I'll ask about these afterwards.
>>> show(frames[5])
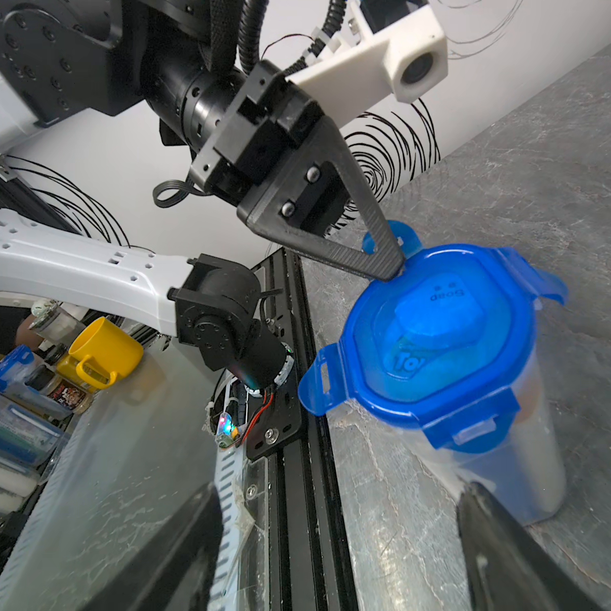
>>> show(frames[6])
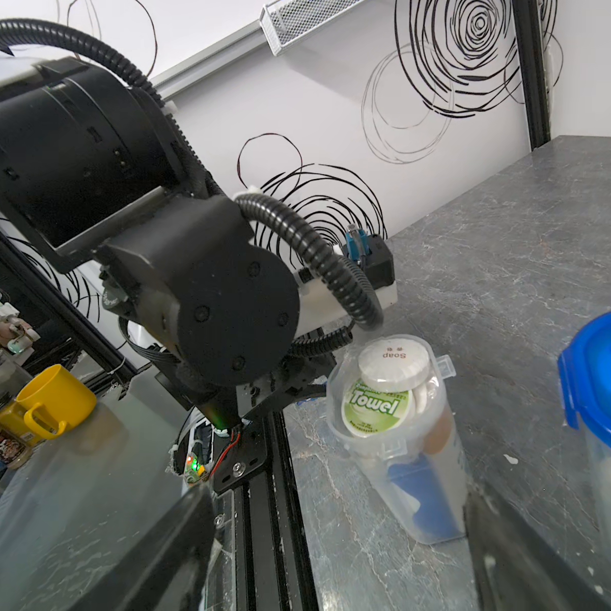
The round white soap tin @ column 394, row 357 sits 12.4 cm from the gripper's fingertips.
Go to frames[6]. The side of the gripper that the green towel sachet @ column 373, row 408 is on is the right.
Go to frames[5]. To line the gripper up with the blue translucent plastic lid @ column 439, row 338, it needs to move 3.8 cm to the right.
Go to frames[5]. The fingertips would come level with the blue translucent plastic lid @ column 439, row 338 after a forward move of 5.4 cm.
